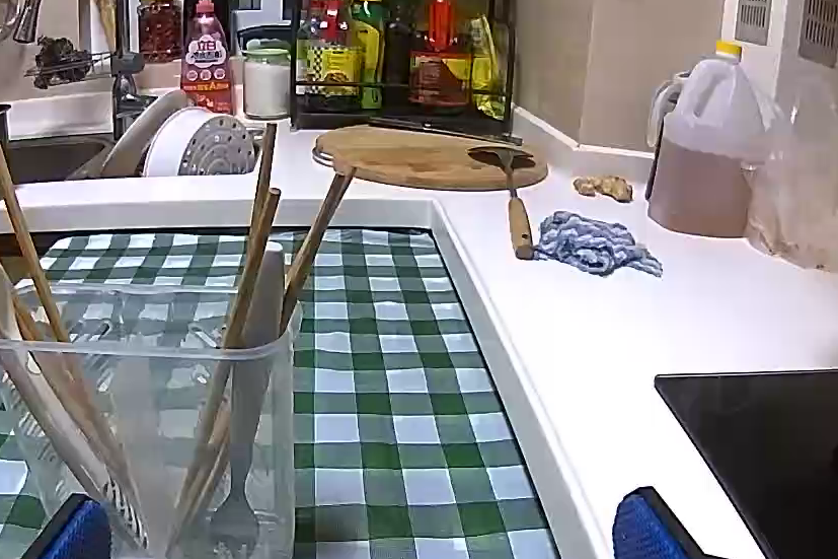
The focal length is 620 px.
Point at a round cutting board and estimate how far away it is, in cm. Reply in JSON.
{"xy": [390, 156], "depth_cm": 84.7}
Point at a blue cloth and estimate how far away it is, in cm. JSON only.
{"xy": [570, 238], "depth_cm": 57.3}
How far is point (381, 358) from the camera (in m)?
0.522
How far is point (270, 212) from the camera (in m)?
0.240
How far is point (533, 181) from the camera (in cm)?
81.8
